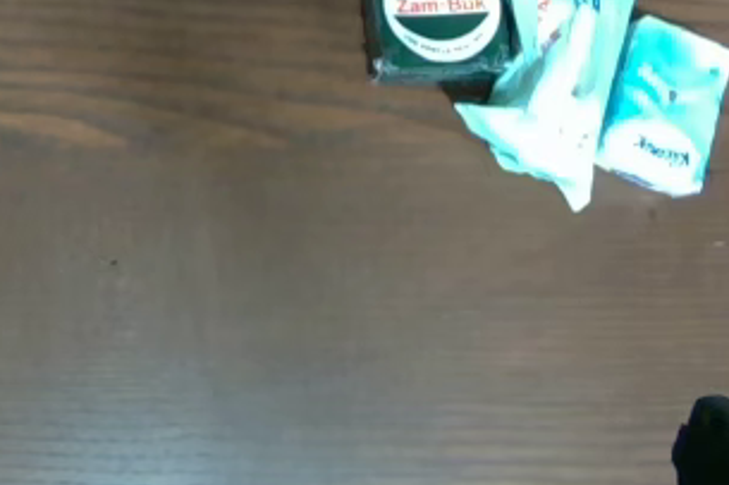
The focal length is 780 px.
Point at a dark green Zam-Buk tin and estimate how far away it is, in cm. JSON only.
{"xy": [440, 34], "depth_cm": 36.0}
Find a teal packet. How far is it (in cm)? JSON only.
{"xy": [675, 80], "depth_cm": 36.3}
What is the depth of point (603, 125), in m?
0.359
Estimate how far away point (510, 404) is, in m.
0.361
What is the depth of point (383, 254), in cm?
36.7
